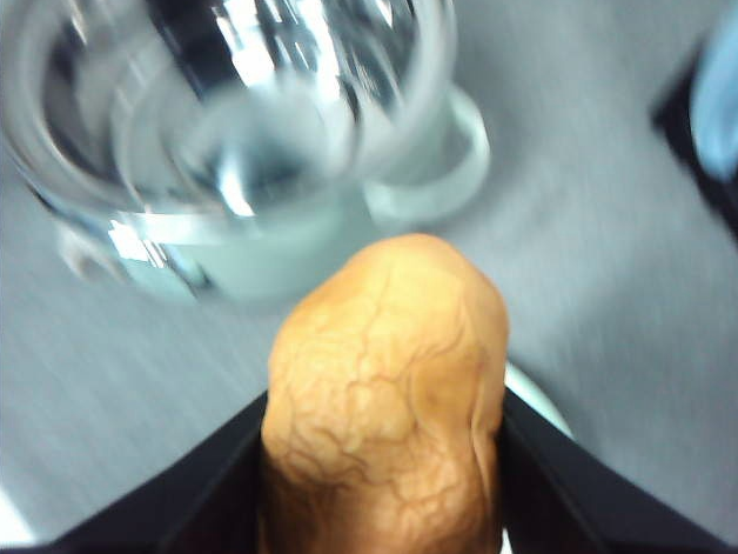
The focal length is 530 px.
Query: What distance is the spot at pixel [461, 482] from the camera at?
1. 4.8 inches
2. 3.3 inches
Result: 2
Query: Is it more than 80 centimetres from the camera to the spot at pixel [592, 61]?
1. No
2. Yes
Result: 1
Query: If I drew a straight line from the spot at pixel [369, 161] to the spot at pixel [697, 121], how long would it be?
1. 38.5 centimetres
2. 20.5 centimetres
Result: 2
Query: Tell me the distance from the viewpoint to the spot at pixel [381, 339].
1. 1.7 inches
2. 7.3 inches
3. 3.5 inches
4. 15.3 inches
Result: 3
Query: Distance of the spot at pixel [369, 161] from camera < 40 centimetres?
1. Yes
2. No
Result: 1
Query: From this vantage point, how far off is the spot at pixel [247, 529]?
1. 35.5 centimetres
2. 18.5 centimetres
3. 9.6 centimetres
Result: 3
